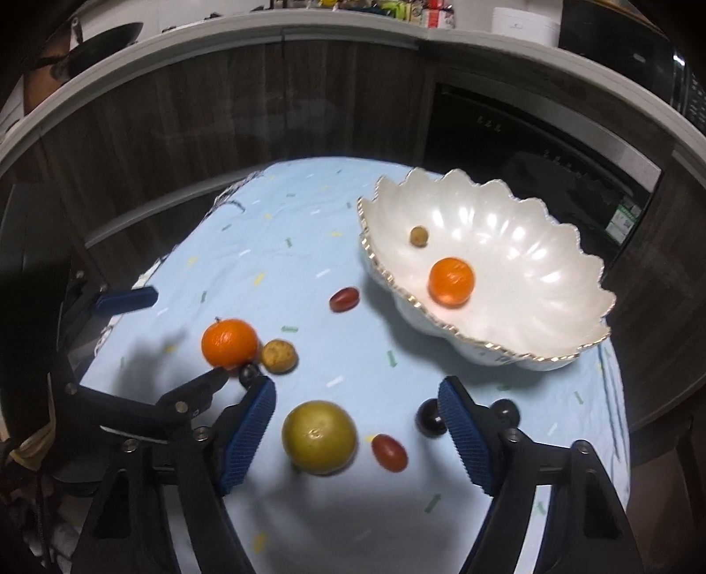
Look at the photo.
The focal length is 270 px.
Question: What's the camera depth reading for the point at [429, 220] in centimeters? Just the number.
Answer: 32.6

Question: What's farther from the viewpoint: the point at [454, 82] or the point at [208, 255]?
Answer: point at [454, 82]

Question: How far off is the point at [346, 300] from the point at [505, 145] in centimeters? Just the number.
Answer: 53.0

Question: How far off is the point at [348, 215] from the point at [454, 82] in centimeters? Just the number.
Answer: 52.2

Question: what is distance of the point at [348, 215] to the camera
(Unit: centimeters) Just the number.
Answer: 34.1

